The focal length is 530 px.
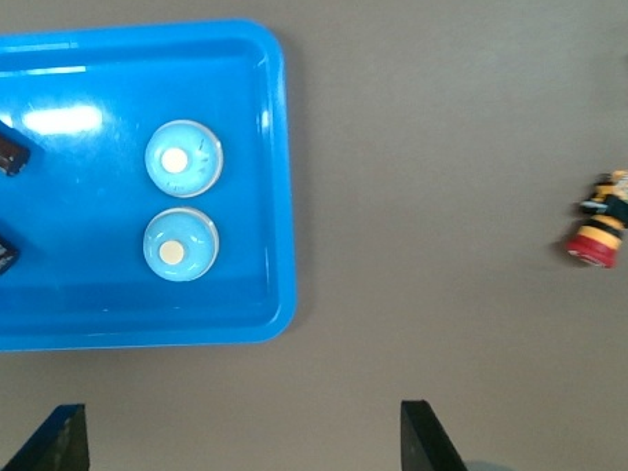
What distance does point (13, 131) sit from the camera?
44.3 cm

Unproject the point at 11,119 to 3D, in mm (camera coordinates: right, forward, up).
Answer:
(-262, 441, 101)

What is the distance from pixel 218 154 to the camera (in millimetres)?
434

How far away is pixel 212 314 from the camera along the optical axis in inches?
18.35

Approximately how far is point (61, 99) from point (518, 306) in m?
0.437

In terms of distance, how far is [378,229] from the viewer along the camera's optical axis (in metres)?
0.467

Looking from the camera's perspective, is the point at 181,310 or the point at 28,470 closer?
the point at 28,470

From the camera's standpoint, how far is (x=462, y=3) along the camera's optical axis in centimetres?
43.7

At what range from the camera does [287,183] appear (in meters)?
0.428

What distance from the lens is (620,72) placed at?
1.474 feet

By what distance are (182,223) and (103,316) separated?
0.400ft

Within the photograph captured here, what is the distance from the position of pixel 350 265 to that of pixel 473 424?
0.187 m

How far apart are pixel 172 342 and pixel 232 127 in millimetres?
190

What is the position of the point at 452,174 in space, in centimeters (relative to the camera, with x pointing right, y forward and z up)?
(11.7, 46.1, 5.3)

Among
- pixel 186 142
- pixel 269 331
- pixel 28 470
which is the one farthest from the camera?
pixel 269 331

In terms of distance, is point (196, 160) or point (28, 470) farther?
point (196, 160)

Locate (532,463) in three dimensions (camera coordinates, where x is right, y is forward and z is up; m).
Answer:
(0.200, 0.508, -0.209)

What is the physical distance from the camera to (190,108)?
44.4 cm

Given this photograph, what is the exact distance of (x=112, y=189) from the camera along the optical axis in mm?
454

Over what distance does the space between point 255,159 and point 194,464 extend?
29.3 cm

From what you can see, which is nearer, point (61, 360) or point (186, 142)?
point (186, 142)

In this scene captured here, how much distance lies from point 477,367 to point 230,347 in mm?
222

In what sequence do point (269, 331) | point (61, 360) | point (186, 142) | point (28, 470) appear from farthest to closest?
point (61, 360)
point (269, 331)
point (186, 142)
point (28, 470)
